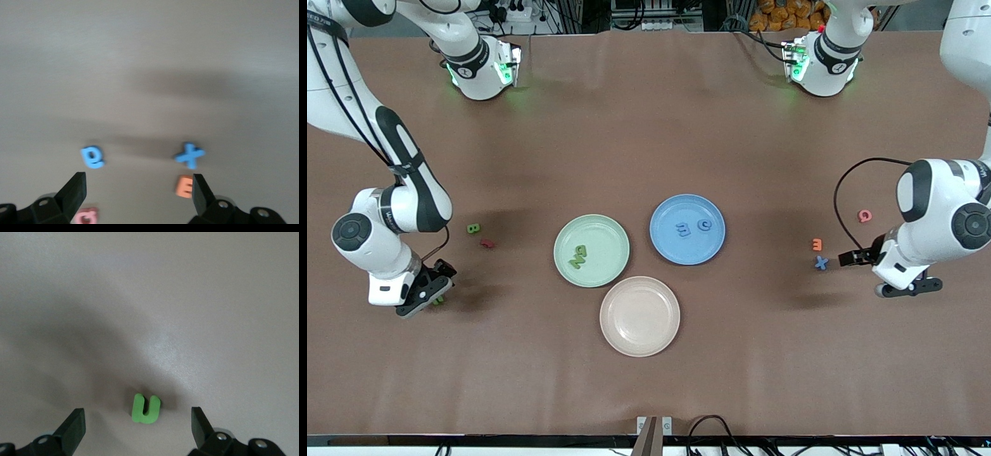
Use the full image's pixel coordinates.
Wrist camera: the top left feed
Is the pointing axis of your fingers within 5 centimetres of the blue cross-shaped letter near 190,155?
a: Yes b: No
b
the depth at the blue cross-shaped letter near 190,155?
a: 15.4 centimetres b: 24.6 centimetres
b
